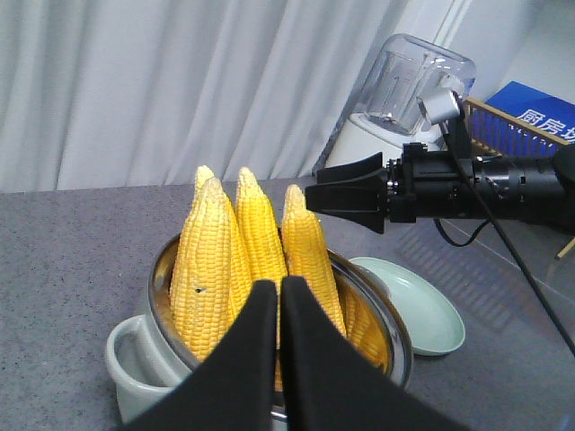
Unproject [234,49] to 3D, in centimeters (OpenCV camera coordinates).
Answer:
(-7.0, -24.8, 74.7)

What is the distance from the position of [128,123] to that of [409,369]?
505 millimetres

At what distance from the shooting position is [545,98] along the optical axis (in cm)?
136.1

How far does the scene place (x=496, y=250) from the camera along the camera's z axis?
42.50 inches

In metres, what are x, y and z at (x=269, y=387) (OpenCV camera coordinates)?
(-0.001, 0.030, 0.071)

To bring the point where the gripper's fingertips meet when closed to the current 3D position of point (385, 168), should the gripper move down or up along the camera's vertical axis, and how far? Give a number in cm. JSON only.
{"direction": "up", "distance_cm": 5.6}

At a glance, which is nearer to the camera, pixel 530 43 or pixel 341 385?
pixel 341 385

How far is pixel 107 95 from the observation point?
0.62m

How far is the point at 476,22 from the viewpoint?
114.7cm

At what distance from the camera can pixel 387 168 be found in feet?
1.29

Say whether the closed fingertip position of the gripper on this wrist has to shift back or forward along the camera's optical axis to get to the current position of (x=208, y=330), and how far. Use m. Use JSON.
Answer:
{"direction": "forward", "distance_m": 0.243}

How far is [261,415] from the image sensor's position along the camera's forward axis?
0.06 metres

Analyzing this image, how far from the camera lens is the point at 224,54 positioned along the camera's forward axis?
719 millimetres

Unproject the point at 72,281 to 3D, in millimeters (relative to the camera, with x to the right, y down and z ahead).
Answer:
(-242, 99, 532)

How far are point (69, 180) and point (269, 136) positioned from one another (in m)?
0.40

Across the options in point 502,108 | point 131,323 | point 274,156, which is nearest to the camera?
point 131,323

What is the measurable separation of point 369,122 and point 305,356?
94.5 cm

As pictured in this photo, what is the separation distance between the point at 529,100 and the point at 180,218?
1.20m

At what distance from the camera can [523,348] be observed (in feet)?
2.41

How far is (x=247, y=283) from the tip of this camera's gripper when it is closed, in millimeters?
306

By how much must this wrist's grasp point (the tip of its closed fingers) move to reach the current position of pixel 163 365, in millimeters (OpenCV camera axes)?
(-79, 86, 191)

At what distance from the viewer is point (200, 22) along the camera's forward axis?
67.3 centimetres

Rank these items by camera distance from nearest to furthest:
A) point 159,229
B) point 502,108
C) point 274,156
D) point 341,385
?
point 341,385 < point 159,229 < point 274,156 < point 502,108

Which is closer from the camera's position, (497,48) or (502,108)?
(497,48)

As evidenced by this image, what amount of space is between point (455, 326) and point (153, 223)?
0.48 meters

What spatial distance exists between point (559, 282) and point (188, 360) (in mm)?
1003

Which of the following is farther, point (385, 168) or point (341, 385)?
point (385, 168)
